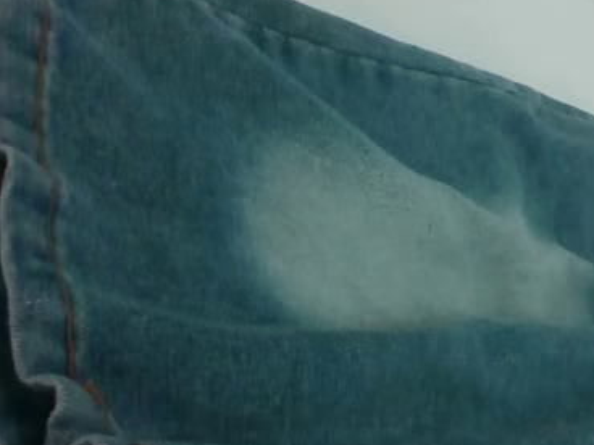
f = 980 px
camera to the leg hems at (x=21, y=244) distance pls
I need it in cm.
around 23.9 cm
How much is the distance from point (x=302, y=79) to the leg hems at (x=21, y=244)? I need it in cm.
around 14.6 cm
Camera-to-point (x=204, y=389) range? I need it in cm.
around 24.9 cm
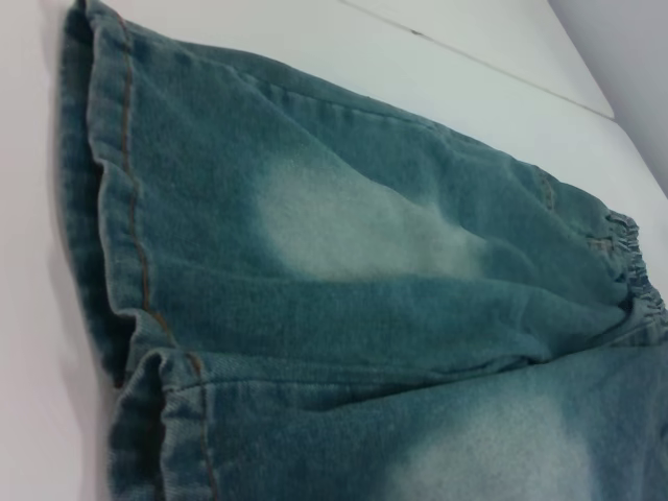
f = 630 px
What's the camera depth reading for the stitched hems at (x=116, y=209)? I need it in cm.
around 23.8 cm
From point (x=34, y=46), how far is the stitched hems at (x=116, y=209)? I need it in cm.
around 8.4 cm
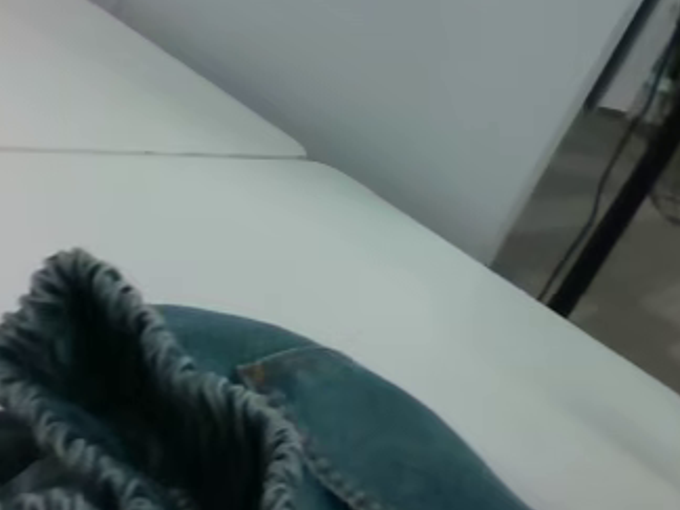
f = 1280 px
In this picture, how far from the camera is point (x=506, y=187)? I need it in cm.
around 93.0 cm
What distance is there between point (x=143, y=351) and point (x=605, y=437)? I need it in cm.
around 41.6 cm
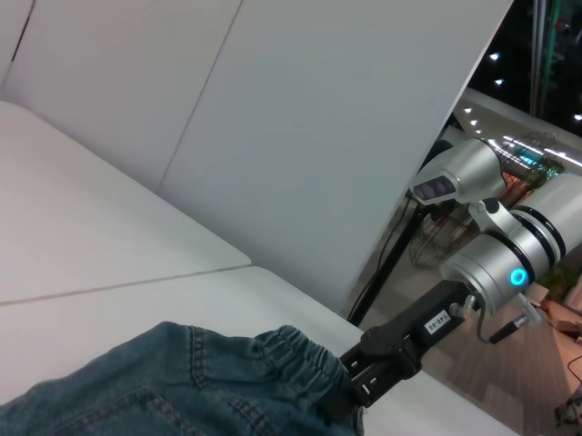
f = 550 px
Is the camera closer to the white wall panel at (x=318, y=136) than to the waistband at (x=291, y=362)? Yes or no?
no
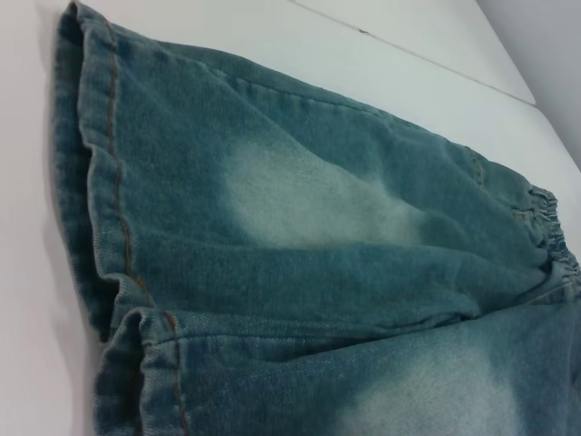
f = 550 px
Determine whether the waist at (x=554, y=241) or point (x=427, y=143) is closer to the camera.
point (x=427, y=143)
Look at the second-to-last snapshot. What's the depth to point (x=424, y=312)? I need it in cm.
around 50.0 cm
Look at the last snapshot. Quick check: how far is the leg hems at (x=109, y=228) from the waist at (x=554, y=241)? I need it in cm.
around 46.3 cm
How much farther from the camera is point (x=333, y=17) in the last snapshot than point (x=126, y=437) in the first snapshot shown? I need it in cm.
29.5 cm
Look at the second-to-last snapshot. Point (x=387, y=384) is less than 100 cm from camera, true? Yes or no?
yes
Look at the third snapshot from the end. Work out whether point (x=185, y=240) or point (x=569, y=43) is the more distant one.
point (x=569, y=43)
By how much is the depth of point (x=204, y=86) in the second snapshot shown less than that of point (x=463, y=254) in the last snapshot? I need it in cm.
9.0 cm
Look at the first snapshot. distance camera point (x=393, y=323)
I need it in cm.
around 32.3 cm
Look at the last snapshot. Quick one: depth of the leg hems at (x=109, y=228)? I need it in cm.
around 23.0 cm
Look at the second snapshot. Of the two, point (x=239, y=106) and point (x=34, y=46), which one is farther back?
point (x=239, y=106)
